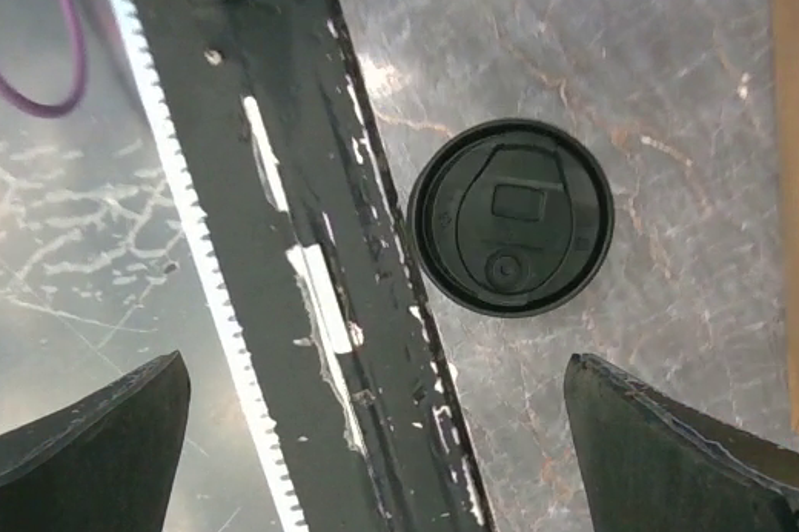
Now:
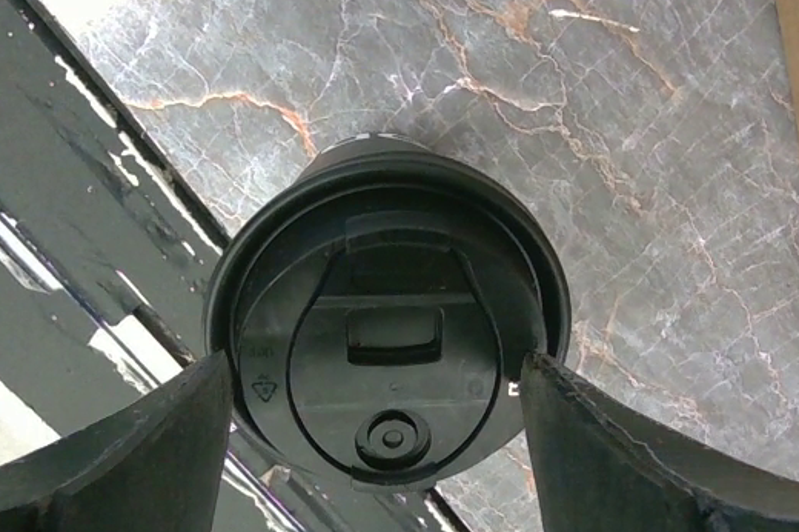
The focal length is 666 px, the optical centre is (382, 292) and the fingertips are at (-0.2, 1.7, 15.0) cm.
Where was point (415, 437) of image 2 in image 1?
[518, 270]
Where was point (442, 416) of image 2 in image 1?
[535, 258]
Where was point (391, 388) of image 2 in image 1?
[510, 233]
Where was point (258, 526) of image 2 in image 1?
[337, 433]
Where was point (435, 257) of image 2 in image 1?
[549, 163]
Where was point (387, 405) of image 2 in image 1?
[506, 244]
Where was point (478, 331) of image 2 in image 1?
[563, 211]
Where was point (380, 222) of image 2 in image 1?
[526, 140]
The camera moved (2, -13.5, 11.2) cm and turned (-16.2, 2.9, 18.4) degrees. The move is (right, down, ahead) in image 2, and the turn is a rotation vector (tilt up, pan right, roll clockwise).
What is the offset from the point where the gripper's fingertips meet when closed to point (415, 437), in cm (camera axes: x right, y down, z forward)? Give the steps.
Same point in image 1: (518, 270)
Lens distortion: small
With the camera's turn undone = (518, 270) rotated by (16.2, -2.9, -18.4) degrees = (445, 39)
Disparity in y = 39 − 437 = -398 px
Pixels from centre = 39 − 292 = -253 px
Depth = (focal length × move down − pixels from centre × move ahead) ÷ disparity = (666 × (-13.5) − (-253) × 11.2) ÷ (-398) = (-8991 − (-2833.6)) ÷ (-398) = -6157.4 ÷ (-398) = 15.5 cm
Right of the camera = (x − centre x) × depth ÷ focal length = (415 − 382) × 15.5 ÷ 666 = 0.8 cm
Down from the camera = (y − centre y) × depth ÷ focal length = (437 − 292) × 15.5 ÷ 666 = 3.4 cm
Offset = (right, down, depth) − fingertips = (0.8, 3.4, 15.5) − (-0.2, 1.7, 15.0) = (1.0, 1.7, 0.5) cm
Between the fingers? maybe
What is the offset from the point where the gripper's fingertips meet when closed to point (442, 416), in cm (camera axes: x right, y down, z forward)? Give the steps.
Same point in image 1: (535, 258)
Lens distortion: small
With the camera's turn undone = (535, 258) rotated by (16.2, -2.9, -18.4) degrees = (458, 20)
Disparity in y = 20 − 416 = -396 px
Pixels from centre = 20 − 292 = -272 px
Depth = (focal length × move down − pixels from centre × move ahead) ÷ disparity = (666 × (-13.5) − (-272) × 11.2) ÷ (-396) = (-8991 − (-3046.4)) ÷ (-396) = -5944.6 ÷ (-396) = 15.0 cm
Right of the camera = (x − centre x) × depth ÷ focal length = (442 − 382) × 15.0 ÷ 666 = 1.4 cm
Down from the camera = (y − centre y) × depth ÷ focal length = (416 − 292) × 15.0 ÷ 666 = 2.8 cm
Offset = (right, down, depth) − fingertips = (1.4, 2.8, 15.0) − (-0.2, 1.7, 15.0) = (1.6, 1.1, 0.0) cm
Between the fingers? yes
